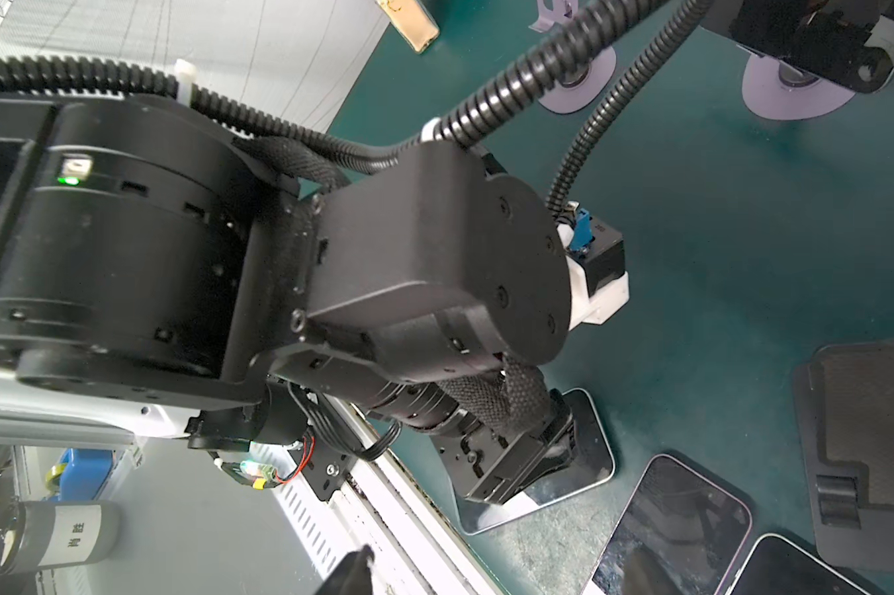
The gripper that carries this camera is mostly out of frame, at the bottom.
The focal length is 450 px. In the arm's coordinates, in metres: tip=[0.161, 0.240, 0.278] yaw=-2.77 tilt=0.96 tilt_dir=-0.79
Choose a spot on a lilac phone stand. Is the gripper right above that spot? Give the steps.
Lilac phone stand: at (784, 94)
Where the gripper would land: (680, 529)
Error right in the picture ≈ 0.125 m
Error up in the picture ≈ 0.301 m
Picture right, in the arm's axes = (cos(yaw), sin(yaw)) = (cos(-2.77), sin(-2.77)) = (-0.932, -0.363)
Picture up, in the arm's axes = (-sin(yaw), cos(yaw)) = (0.363, -0.932)
Move = error right · picture right + error up · picture up = 0.125 · (-0.932, -0.363) + 0.301 · (0.363, -0.932) = (-0.007, -0.326) m
New position = tip + move = (0.161, 0.240) + (-0.007, -0.326) = (0.154, -0.086) m
Distance to move = √((-0.007)² + (-0.326)²) = 0.326 m
Lined up (within 0.02 m)? 0.326 ≥ 0.02, so no
